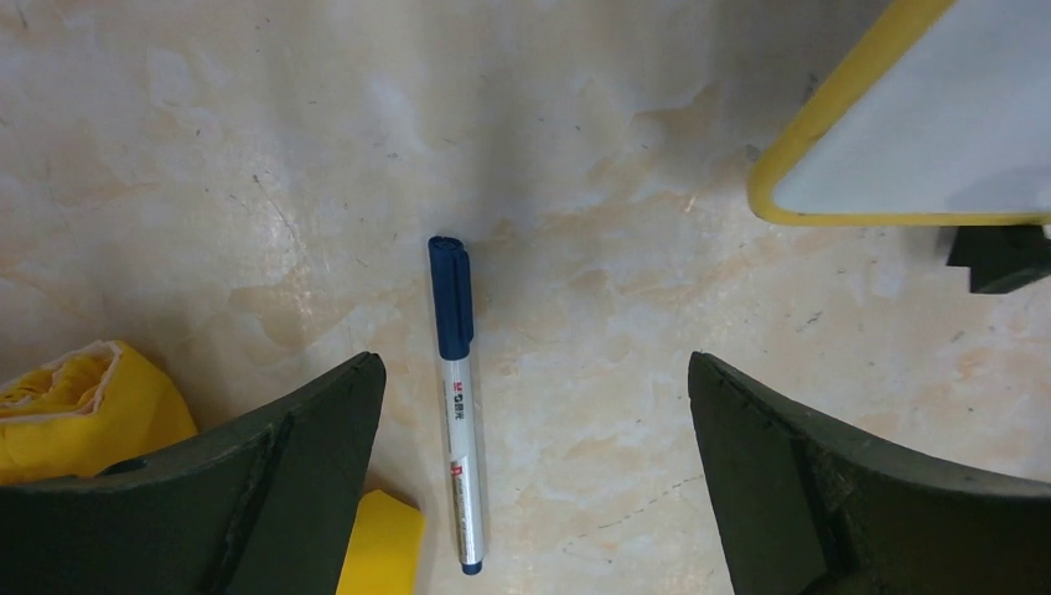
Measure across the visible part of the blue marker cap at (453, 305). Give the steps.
Real span ≈ 4.2 cm
Endpoints: (447, 238), (459, 359)
Span in pixels = sqrt((459 - 447)^2 + (359 - 238)^2) = 122 px
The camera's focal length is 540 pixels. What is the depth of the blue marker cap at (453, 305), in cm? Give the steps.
Distance = focal length * real span / span in pixels = 540 * 4.2 / 122 = 18.6 cm
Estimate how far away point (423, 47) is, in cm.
16.2
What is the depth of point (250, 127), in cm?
16.7
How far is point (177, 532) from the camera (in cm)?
6.5
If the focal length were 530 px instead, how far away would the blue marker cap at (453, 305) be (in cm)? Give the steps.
Distance = focal length * real span / span in pixels = 530 * 4.2 / 122 = 18.2 cm
